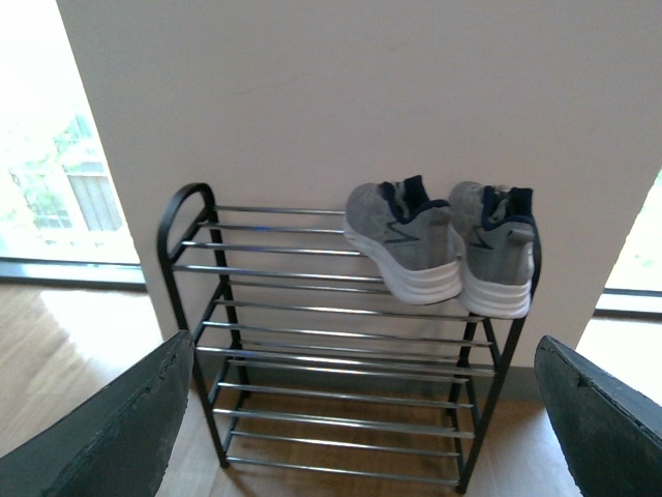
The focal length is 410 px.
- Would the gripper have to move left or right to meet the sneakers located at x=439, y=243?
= right
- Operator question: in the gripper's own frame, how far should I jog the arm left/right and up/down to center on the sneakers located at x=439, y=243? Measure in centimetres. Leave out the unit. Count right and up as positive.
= (10.0, -13.0)
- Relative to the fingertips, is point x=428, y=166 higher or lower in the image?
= higher
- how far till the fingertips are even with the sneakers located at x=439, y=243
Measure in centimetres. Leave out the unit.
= 29.0
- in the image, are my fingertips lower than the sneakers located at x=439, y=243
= yes
